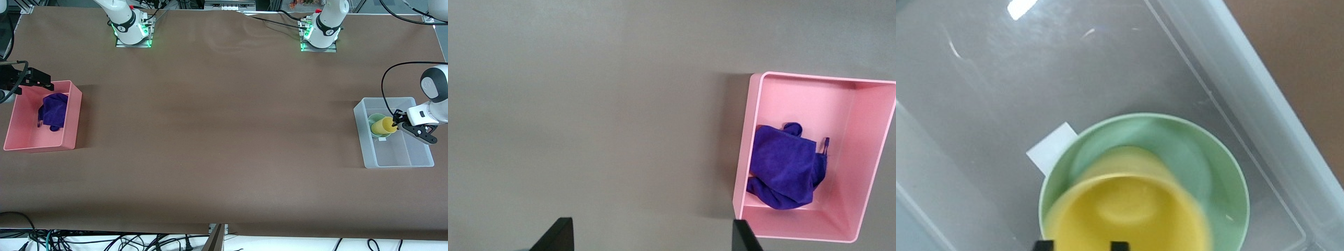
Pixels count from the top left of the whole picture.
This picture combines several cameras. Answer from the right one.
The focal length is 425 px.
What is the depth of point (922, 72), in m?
0.27
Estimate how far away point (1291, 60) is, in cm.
26.2
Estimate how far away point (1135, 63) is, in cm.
26.5
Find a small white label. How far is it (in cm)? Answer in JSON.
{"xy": [1047, 147], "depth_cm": 27.9}
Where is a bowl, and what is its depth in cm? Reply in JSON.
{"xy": [1221, 189], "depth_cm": 26.1}
